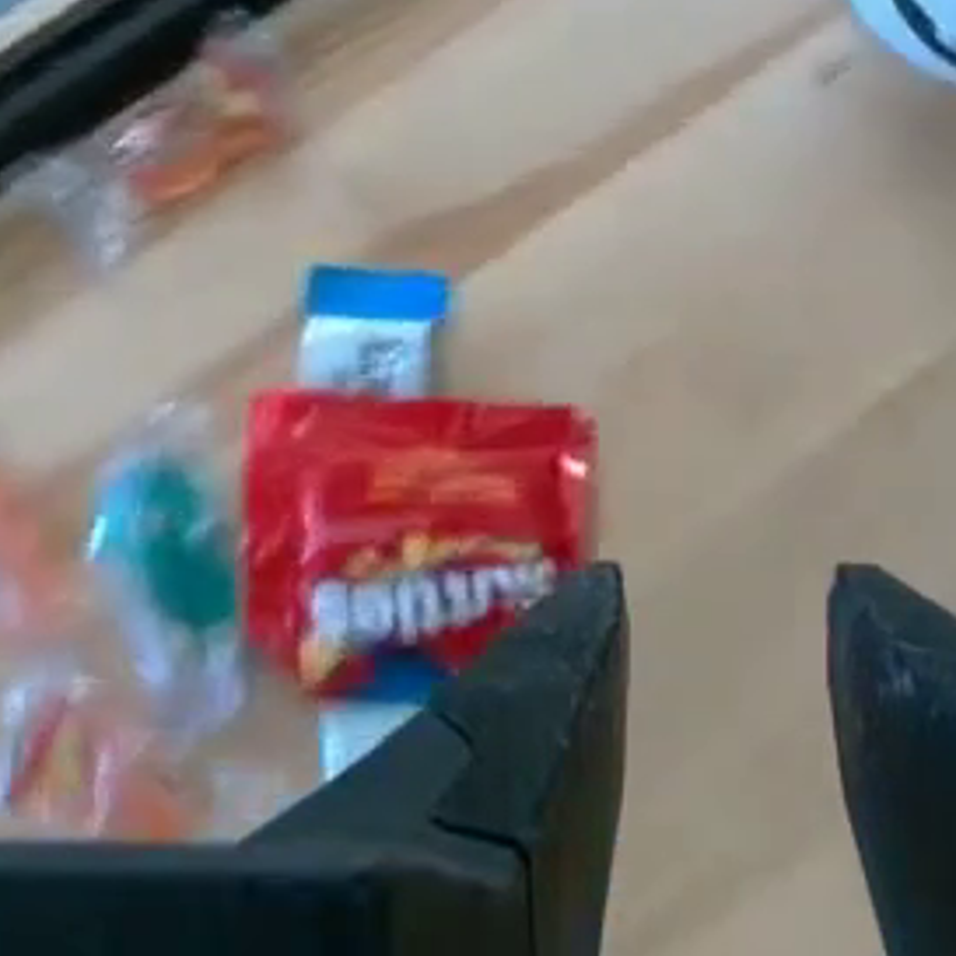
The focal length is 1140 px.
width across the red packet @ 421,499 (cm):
7.6
